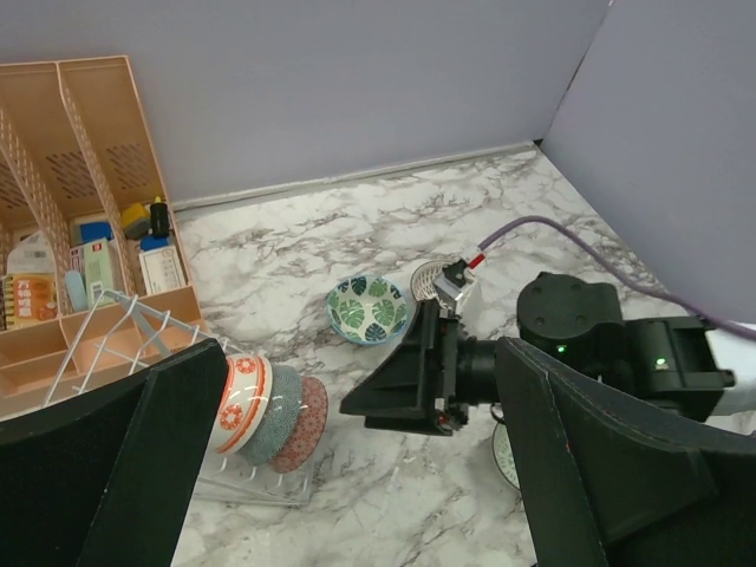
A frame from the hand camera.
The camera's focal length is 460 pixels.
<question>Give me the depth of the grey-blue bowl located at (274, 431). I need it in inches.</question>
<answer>about 18.9 inches</answer>
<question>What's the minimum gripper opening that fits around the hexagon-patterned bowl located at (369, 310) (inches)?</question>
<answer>about 4.8 inches</answer>
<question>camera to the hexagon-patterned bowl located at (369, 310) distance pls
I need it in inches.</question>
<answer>about 29.3 inches</answer>
